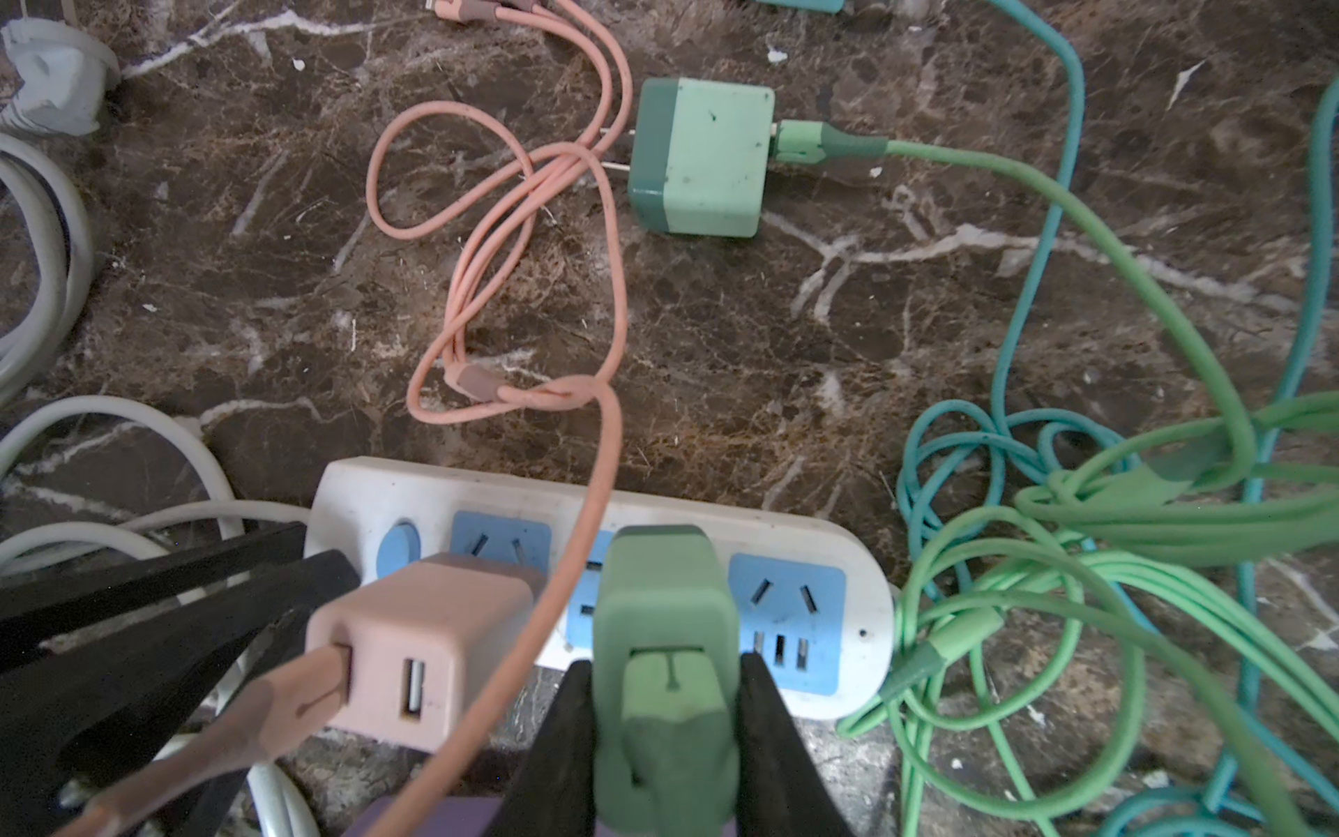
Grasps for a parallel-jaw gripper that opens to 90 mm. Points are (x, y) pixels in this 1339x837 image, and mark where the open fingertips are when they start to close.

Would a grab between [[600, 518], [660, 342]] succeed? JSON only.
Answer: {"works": false, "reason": "blocked"}

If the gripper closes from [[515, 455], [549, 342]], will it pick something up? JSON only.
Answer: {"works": true}

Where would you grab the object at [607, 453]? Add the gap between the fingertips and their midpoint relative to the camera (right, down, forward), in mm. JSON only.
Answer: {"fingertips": [[520, 460], [562, 334]], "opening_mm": 34, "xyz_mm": [-35, -4, 128]}

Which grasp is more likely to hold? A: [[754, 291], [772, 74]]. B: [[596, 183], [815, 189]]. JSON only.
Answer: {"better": "A", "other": "blocked"}

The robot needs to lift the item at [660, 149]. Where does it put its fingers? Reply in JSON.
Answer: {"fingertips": [[690, 279], [743, 82]]}

